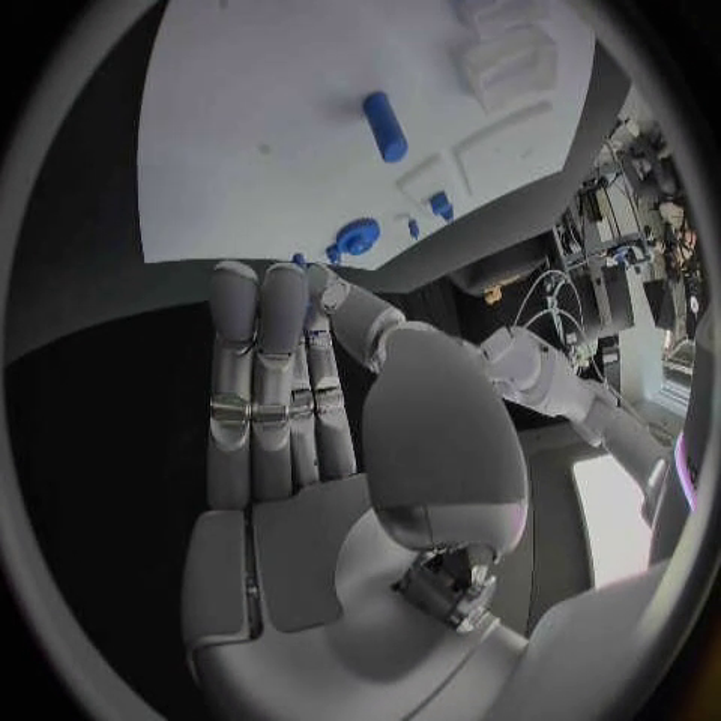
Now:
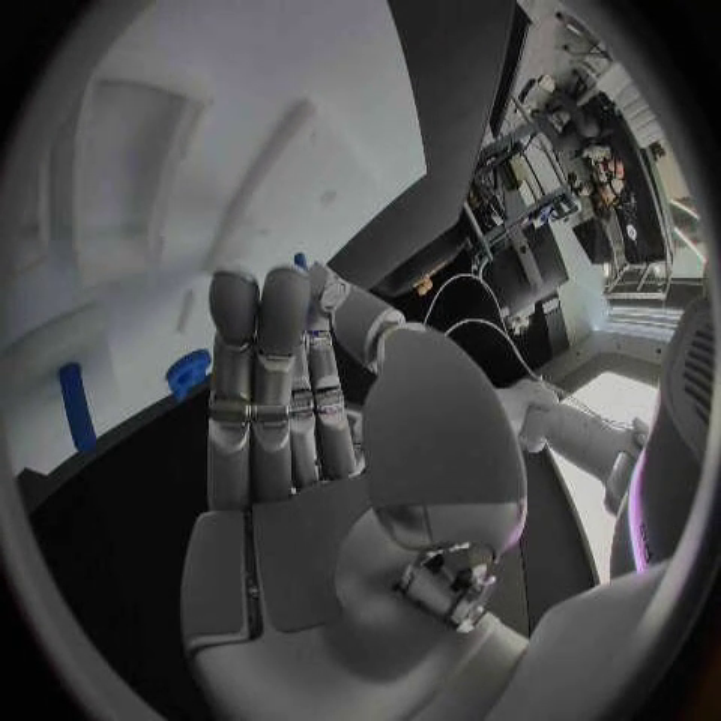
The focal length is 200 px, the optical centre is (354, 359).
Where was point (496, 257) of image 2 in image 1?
[572, 281]
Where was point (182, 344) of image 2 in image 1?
[383, 202]
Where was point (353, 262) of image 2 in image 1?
[484, 222]
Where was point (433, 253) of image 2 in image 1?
[513, 261]
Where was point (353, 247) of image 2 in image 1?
[495, 206]
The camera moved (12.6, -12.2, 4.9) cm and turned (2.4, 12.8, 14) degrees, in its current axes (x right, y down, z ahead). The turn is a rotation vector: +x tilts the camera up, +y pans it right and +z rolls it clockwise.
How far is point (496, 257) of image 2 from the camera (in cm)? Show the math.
Same point in image 1: (572, 281)
Lens distortion: too large to triangulate
Depth by eye ≈ 90.3 cm
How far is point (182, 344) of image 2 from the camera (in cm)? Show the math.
Same point in image 1: (383, 202)
Lens distortion: too large to triangulate
Depth by eye ≈ 15.8 cm
